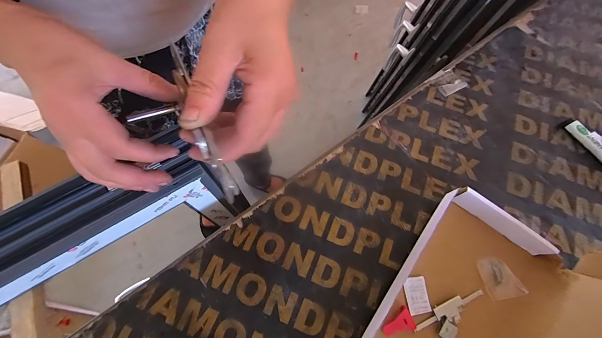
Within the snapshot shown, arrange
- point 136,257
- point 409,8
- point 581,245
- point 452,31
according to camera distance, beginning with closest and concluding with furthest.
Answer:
point 581,245 < point 452,31 < point 409,8 < point 136,257

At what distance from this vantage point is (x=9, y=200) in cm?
33.9

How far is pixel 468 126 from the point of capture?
0.408 meters

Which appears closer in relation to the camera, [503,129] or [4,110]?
[503,129]

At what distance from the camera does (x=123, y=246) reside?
45.04 inches

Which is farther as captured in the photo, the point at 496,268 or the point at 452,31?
the point at 452,31

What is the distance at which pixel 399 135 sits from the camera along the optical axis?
1.302 feet

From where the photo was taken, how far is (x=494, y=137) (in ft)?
1.322

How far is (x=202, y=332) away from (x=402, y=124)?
0.383 m

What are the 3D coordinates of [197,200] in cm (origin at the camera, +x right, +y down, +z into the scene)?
(-13.9, 4.3, 35.5)

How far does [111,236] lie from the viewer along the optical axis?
0.305 meters

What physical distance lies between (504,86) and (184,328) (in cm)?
58.5

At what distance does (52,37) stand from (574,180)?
612 millimetres

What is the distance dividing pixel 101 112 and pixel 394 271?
33.9 cm

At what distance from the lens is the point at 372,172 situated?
1.231ft

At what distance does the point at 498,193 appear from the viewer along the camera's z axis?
14.52 inches

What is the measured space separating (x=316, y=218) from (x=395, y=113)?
0.697ft

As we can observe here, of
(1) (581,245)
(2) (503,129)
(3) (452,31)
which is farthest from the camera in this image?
(3) (452,31)

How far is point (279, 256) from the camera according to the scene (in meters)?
0.329

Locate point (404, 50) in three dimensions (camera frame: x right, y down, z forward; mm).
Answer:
(335, -384, 854)

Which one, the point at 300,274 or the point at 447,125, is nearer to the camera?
the point at 300,274

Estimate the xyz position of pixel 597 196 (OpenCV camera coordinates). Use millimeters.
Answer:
(410, 38, 366)

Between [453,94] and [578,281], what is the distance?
11.34 inches
